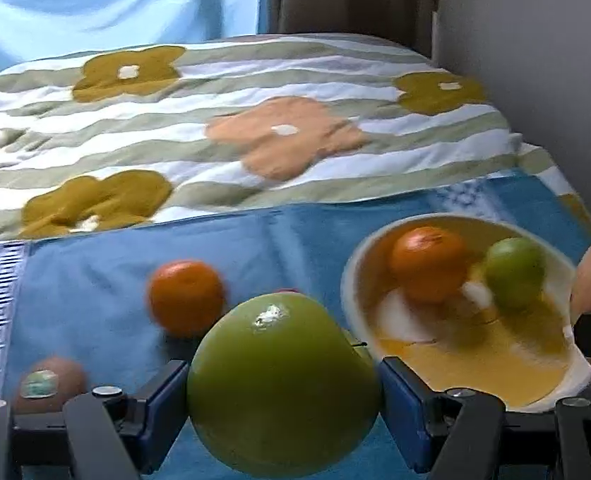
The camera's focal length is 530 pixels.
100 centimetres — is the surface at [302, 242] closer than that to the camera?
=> Yes.
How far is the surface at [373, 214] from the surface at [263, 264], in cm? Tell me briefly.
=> The estimated distance from the surface at [263, 264] to the surface at [373, 214] is 12.4 centimetres.
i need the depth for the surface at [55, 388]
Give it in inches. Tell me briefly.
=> The estimated depth of the surface at [55, 388] from the camera is 11.3 inches.
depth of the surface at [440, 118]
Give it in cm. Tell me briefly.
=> The depth of the surface at [440, 118] is 101.9 centimetres.
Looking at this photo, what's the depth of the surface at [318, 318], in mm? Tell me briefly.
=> The surface at [318, 318] is at a depth of 132 millimetres.
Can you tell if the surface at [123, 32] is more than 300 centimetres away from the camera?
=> No.
